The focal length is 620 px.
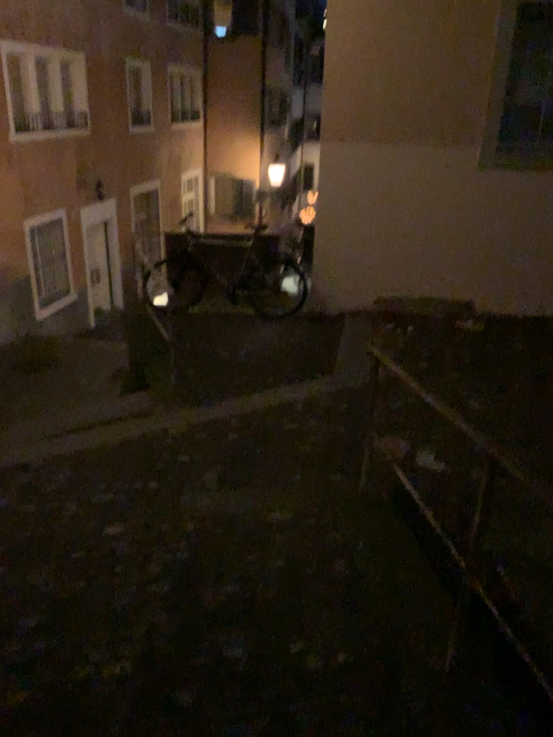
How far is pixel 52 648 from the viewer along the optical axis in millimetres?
2006

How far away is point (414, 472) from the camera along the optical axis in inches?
149

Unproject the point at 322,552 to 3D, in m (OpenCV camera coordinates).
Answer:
(0.20, 0.80, 2.57)

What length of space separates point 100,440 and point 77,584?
70.3 inches

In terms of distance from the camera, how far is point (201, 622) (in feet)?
6.99

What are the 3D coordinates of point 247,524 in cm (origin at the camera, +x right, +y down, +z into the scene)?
(-13, 76, 288)

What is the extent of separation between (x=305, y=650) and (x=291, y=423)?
2.41 meters

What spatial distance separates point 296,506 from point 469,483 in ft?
3.83

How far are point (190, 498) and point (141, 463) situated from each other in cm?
61

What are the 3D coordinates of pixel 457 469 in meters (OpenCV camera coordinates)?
(1.11, 0.66, 3.75)

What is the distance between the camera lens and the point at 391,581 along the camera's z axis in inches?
92.7

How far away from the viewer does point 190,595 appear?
7.52 ft

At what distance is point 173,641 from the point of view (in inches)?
78.8

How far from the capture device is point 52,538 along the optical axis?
2.80 metres

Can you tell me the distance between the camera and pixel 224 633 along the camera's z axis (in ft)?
6.72

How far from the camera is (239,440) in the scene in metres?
4.04
